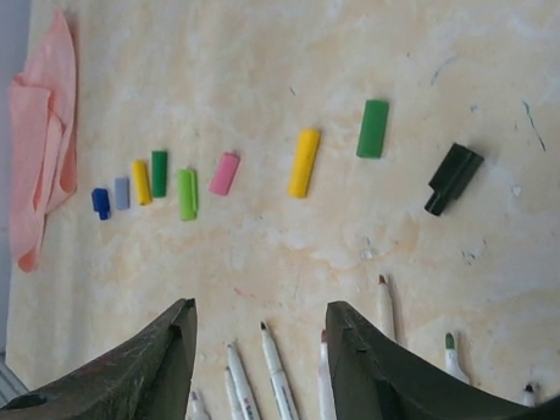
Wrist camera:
Checking the spot at (90, 282) against the bare pens at pixel (281, 394), the one with less depth is the bare pens at pixel (281, 394).
The Euclidean distance from the spot at (137, 221) to the pen caps at pixel (304, 162) measures 9 inches.
The difference in camera distance, the spot at (384, 194) minus the spot at (361, 380), is 7 inches.
